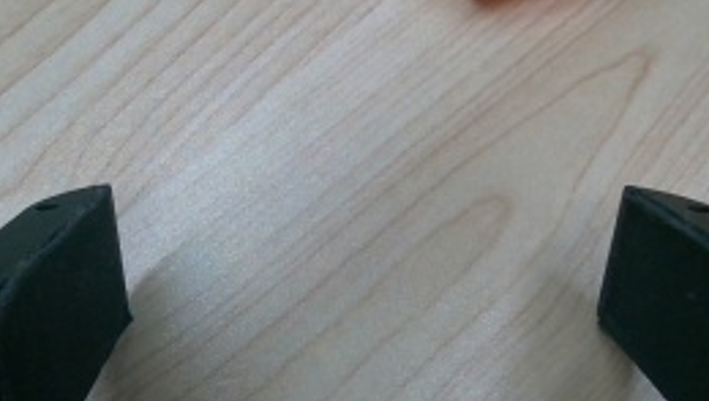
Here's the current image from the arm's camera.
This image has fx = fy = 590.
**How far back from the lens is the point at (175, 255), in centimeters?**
10.3cm.

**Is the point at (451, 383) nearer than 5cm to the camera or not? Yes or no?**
No.

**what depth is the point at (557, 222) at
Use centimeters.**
11.0cm.

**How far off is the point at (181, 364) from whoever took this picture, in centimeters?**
9.4cm.

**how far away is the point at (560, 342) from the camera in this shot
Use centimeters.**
9.9cm.

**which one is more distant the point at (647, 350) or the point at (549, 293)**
The point at (549, 293).

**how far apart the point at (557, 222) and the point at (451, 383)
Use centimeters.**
3.6cm.

